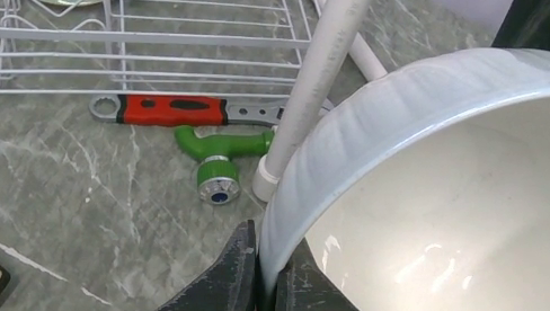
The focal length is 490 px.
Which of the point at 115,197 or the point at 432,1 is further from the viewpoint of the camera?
the point at 432,1

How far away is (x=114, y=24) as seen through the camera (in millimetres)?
556

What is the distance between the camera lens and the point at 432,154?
0.149 metres

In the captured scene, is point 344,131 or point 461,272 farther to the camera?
point 461,272

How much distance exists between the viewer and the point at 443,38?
2.256 ft

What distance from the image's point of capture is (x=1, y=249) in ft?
1.307

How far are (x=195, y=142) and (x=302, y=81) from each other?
0.166 metres

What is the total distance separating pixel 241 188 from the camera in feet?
1.573

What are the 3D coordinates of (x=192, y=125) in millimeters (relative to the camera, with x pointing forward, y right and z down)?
(498, -83, -30)

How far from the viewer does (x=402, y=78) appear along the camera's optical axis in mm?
110

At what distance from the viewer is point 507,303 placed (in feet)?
0.526

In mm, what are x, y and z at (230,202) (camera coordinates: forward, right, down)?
(469, -42, 45)

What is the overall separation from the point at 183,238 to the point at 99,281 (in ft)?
0.255

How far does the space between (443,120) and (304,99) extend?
26.7cm

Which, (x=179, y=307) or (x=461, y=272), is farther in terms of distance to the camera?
(x=461, y=272)

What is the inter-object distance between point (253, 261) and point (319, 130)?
0.035 metres

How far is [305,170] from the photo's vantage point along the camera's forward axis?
4.25 inches

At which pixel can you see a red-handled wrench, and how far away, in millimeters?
(182,110), 495 millimeters
